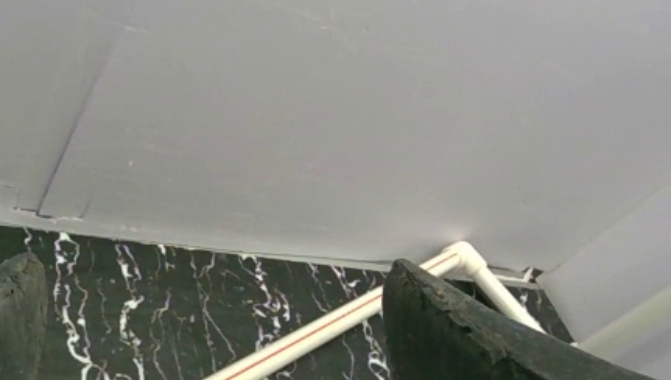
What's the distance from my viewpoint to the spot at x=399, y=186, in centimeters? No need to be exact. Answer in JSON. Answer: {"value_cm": 79}
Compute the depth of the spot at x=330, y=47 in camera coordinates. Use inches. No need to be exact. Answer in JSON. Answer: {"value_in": 24}
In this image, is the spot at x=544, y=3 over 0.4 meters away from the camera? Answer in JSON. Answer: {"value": true}
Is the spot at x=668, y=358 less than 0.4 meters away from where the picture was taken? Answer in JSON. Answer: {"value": false}
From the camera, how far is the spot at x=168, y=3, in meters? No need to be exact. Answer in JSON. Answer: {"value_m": 0.51}
